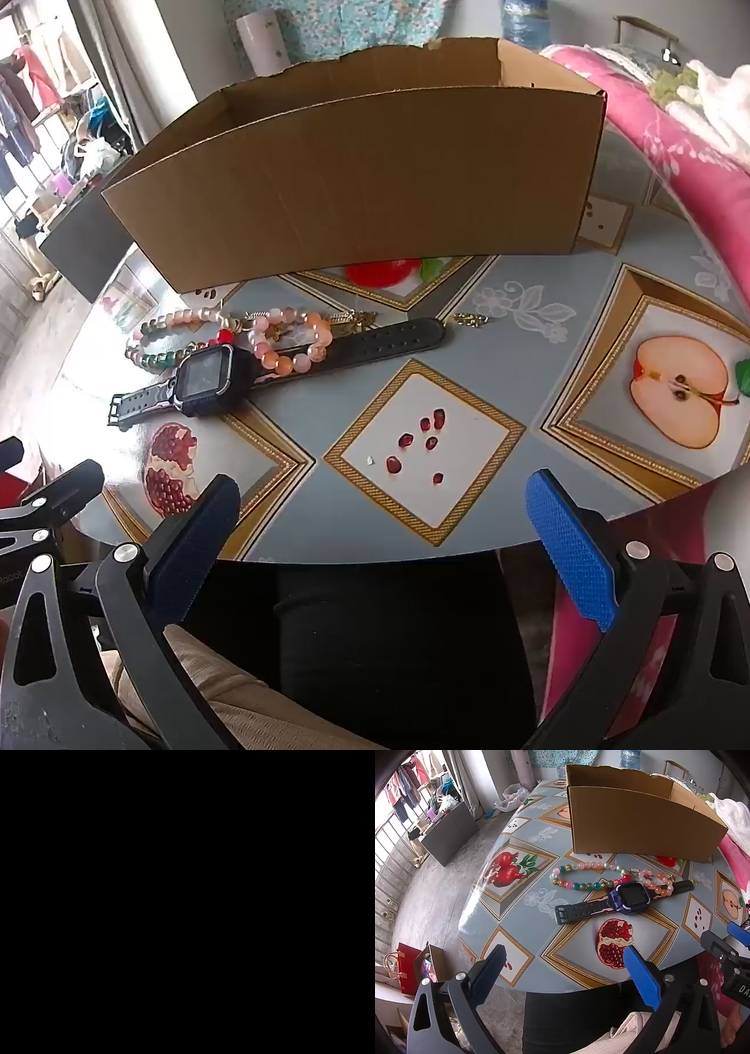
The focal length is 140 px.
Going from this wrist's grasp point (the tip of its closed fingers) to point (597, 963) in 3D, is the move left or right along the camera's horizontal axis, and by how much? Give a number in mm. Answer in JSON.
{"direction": "right", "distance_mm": 39}

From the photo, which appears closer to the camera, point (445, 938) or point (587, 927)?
point (587, 927)

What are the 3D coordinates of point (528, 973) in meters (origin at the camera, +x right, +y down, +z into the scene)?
(-0.041, 0.080, 0.158)

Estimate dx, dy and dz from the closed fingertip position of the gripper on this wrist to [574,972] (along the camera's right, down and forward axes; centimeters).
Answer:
(1.3, 3.9, 2.0)

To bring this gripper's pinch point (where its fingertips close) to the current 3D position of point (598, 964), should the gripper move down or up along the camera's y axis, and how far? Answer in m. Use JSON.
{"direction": "down", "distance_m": 0.028}

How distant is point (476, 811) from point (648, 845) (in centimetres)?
176.8

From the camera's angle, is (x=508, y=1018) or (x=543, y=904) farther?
(x=508, y=1018)

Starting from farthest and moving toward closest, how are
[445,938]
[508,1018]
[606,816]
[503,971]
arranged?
1. [445,938]
2. [508,1018]
3. [503,971]
4. [606,816]

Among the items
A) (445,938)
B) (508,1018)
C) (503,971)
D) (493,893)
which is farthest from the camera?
(445,938)

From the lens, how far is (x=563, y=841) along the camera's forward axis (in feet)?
0.733

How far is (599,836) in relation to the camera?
0.172m

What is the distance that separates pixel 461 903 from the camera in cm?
76.3

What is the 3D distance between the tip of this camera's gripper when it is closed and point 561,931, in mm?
33

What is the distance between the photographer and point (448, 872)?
3.041ft

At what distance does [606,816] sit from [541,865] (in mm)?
116

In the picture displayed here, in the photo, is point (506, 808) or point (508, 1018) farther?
point (506, 808)

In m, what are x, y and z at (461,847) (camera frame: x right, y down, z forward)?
(-0.966, -0.574, 1.047)

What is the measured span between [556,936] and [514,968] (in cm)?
6.8

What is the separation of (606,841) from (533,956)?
178 mm

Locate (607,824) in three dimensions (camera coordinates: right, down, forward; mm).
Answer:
(56, -103, 151)

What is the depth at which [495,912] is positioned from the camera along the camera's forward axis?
0.602 feet

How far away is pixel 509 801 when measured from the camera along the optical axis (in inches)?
43.06

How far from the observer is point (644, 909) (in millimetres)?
150

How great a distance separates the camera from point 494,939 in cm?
17.1

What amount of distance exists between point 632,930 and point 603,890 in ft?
0.201

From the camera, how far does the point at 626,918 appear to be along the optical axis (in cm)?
15.7

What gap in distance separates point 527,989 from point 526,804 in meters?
0.426
